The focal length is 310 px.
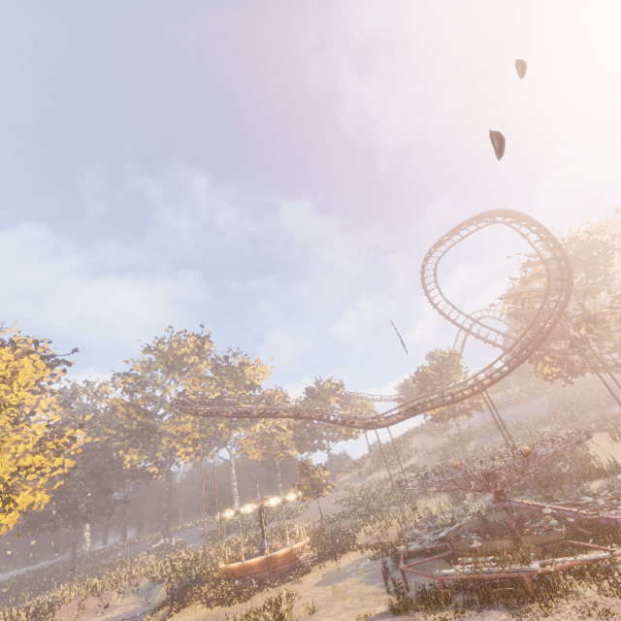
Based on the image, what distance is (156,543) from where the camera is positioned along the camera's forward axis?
5594 cm

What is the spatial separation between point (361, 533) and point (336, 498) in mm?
22187

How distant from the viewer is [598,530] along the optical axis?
43.1ft

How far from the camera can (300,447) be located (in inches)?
2395

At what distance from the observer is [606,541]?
39.9ft

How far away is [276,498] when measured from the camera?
88.1 feet

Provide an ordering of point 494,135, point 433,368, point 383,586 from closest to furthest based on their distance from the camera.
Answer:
point 494,135 → point 383,586 → point 433,368

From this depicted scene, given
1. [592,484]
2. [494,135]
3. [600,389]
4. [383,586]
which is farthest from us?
[600,389]

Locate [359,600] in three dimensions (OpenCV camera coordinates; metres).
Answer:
(2.30, 13.61, 14.59)

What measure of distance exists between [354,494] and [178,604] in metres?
32.5

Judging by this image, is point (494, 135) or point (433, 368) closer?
point (494, 135)

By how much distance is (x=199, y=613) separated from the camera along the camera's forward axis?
1898cm

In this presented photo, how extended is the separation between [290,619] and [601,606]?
12.1 meters

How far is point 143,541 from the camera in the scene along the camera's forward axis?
62.7 meters

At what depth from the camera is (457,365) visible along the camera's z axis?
150 feet

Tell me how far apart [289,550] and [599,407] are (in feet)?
150

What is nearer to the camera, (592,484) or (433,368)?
(592,484)

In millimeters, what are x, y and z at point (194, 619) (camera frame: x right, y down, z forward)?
(-6757, 18009, 18094)

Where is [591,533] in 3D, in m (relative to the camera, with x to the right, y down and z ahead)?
(12.18, 9.65, 13.46)

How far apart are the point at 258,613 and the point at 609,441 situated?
117ft

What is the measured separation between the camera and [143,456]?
5925 cm

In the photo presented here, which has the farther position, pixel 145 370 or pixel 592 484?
pixel 145 370

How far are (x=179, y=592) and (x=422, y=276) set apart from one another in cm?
3526
